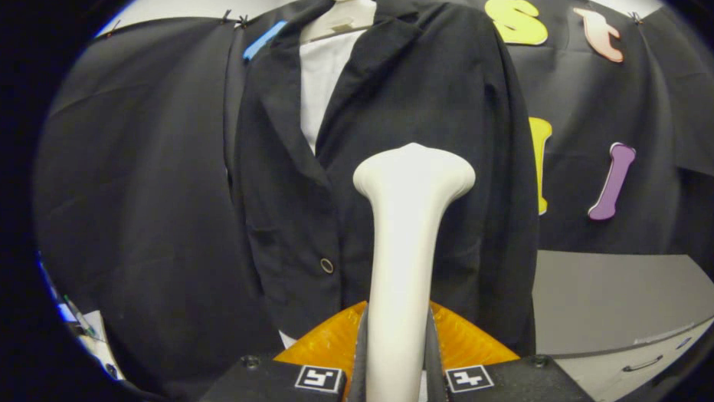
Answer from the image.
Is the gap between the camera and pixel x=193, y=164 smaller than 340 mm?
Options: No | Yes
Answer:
No
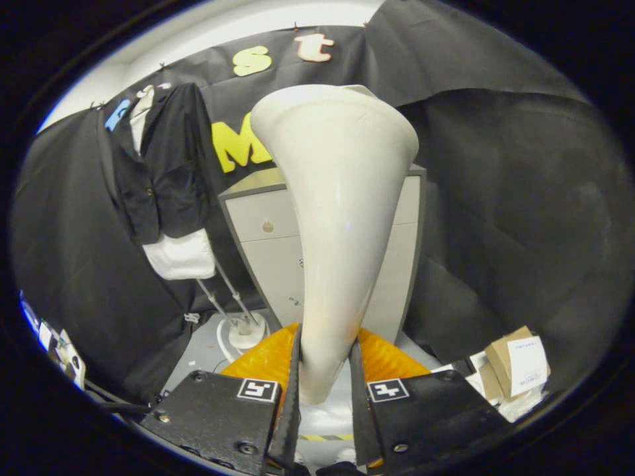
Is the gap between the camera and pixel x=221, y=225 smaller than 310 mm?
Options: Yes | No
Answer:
No
